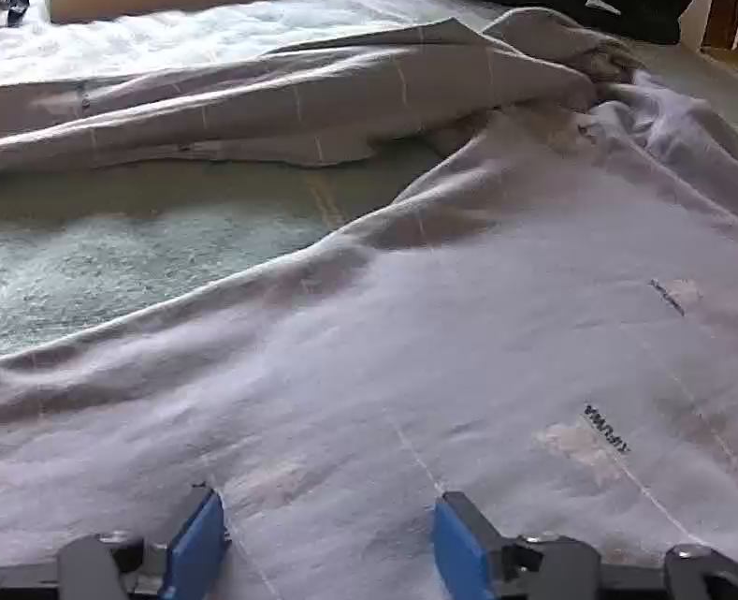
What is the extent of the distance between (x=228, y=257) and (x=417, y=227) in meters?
0.071

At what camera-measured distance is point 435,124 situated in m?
0.317

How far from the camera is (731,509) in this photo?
0.185m

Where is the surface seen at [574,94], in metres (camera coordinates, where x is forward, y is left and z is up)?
(0.382, -0.120, 0.120)

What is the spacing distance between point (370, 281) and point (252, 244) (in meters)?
0.046

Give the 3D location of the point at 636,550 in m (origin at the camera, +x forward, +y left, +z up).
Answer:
(0.168, -0.072, -0.065)

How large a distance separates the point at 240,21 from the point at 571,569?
1.512 ft

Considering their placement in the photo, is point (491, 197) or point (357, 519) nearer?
point (357, 519)

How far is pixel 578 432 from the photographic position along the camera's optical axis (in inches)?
7.77

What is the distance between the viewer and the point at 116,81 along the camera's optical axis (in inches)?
12.02

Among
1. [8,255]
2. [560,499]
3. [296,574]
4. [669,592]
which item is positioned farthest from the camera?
[8,255]

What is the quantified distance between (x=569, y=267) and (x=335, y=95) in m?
0.124

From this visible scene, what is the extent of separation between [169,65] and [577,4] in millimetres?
473

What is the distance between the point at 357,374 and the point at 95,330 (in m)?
0.079

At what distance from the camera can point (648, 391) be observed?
8.53 inches

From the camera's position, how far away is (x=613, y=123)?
0.368m

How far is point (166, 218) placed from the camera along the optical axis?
253 millimetres

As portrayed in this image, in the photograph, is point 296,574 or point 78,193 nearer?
point 296,574

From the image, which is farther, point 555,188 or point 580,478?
point 555,188

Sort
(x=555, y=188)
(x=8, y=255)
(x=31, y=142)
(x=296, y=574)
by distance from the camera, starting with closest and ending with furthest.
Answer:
(x=296, y=574)
(x=8, y=255)
(x=31, y=142)
(x=555, y=188)

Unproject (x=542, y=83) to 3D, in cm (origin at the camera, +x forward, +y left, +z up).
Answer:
(35.8, -9.4, 11.7)

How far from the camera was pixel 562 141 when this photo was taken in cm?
33.8

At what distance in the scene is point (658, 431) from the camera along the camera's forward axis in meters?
0.204
